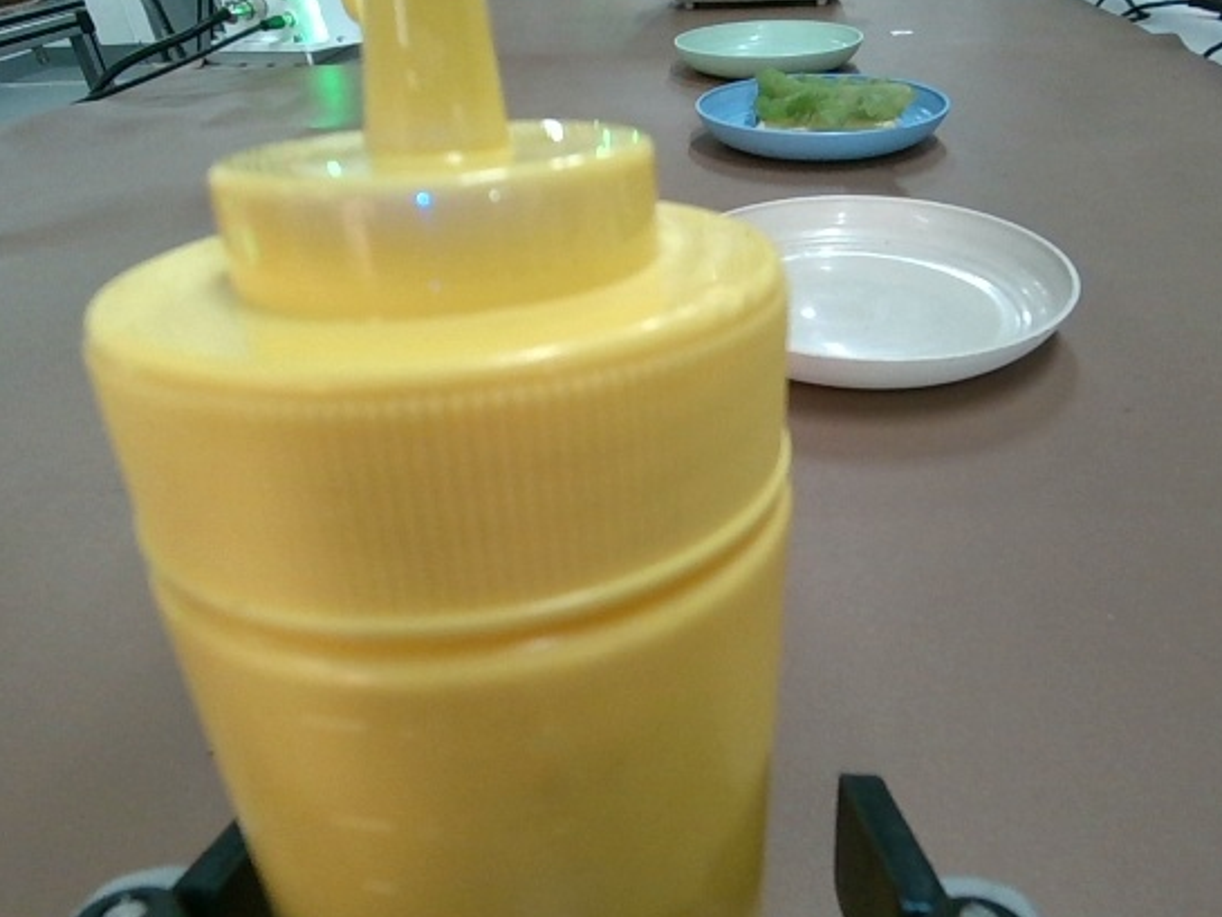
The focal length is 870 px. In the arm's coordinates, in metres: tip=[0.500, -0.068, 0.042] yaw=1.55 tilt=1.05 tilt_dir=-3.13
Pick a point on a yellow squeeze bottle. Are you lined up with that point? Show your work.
Yellow squeeze bottle: pixel (445, 418)
Where the gripper would land if lowered vertically: (589, 792)
Error right in the image ≈ -0.002 m
Error up in the image ≈ -0.028 m (measured in the arm's xy plane; from this camera angle, the point appears above the landing spot)
Image right, in the arm's axes = (cos(yaw), sin(yaw)) = (cos(1.55), sin(1.55)) = (0.021, 1.000)
Image up, in the arm's axes = (-sin(yaw), cos(yaw)) = (-1.000, 0.021)
Move = error right × image right + error up × image up = -0.002 × (0.021, 1.000) + (-0.028) × (-1.000, 0.021) = (0.028, -0.003) m
Target = tip + move = (0.500, -0.068) + (0.028, -0.003) = (0.528, -0.071) m
Distance to move = √(0.028² + (-0.003)²) = 0.028 m
Lined up (within 0.02 m)? 0.028 ≥ 0.02, so no
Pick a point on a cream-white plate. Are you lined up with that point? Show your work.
Cream-white plate: pixel (913, 292)
Where the gripper would land if lowered vertically: (589, 792)
Error right in the image ≈ 0.146 m
Error up in the image ≈ 0.308 m
Image right, in the arm's axes = (cos(yaw), sin(yaw)) = (cos(1.55), sin(1.55)) = (0.021, 1.000)
Image up, in the arm's axes = (-sin(yaw), cos(yaw)) = (-1.000, 0.021)
Move = error right × image right + error up × image up = 0.146 × (0.021, 1.000) + 0.308 × (-1.000, 0.021) = (-0.305, 0.152) m
Target = tip + move = (0.500, -0.068) + (-0.305, 0.152) = (0.195, 0.084) m
Distance to move = √((-0.305)² + 0.152²) = 0.341 m
Lined up (within 0.02 m)? 0.341 ≥ 0.02, so no
